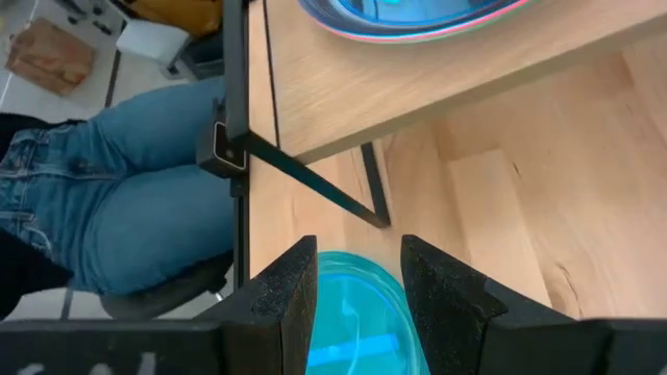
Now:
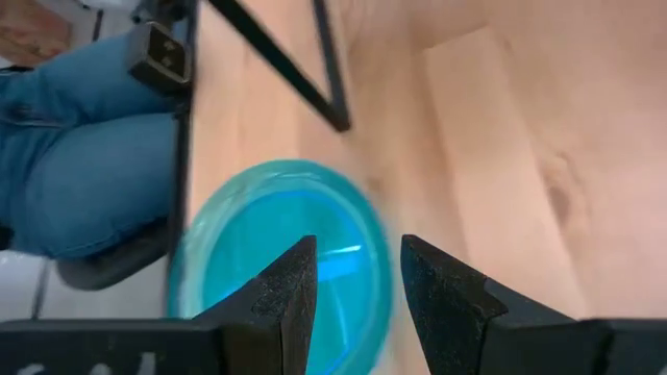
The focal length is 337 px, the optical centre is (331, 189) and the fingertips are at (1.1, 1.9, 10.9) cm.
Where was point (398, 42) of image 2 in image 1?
[427, 152]
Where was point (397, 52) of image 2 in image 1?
[426, 161]
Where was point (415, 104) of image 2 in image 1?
[442, 208]
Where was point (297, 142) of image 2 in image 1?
[344, 233]
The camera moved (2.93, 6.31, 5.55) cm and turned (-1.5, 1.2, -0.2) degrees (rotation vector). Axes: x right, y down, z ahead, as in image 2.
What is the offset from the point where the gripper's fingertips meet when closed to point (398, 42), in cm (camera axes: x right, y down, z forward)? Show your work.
Same point in image 1: (427, 152)
Lens distortion: small
Without the rotation = (427, 152) rotated by (1.5, -1.2, 0.2) degrees = (420, 144)
Shift in y = 144 - 42 = 102 px
Pixels from centre = 144 - 189 = -45 px
Depth = (focal length * move down - pixels from centre * move ahead) / shift = (337 * 6.31 - (-45) * 5.55) / 102 = (2126.47 - (-249.75)) / 102 = 2376.22 / 102 = 23.3 cm
Right of the camera ≈ 4.7 cm
Down from the camera ≈ -10.3 cm
Offset = (right, down, depth) - fingertips = (4.7, -10.3, 23.3) - (1.1, 1.9, 10.9) = (3.6, -12.2, 12.4) cm
Between the fingers? no
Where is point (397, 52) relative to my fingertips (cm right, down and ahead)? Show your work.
Same point in image 1: (426, 161)
Lens distortion: small
Without the rotation = (426, 161) rotated by (1.5, -1.2, 0.2) degrees = (419, 153)
Shift in y = 153 - 52 = 101 px
Pixels from centre = 153 - 189 = -36 px
Depth = (focal length * move down - pixels from centre * move ahead) / shift = (337 * 6.31 - (-36) * 5.55) / 101 = (2126.47 - (-199.8)) / 101 = 2326.27 / 101 = 23.0 cm
Right of the camera = (x - centre x) * depth / focal length = (397 - 331) * 23.0 / 337 = 4.5 cm
Down from the camera = (y - centre y) * depth / focal length = (52 - 189) * 23.0 / 337 = -9.4 cm
Offset = (right, down, depth) - fingertips = (4.5, -9.4, 23.0) - (1.1, 1.9, 10.9) = (3.4, -11.3, 12.1) cm
Between the fingers? no
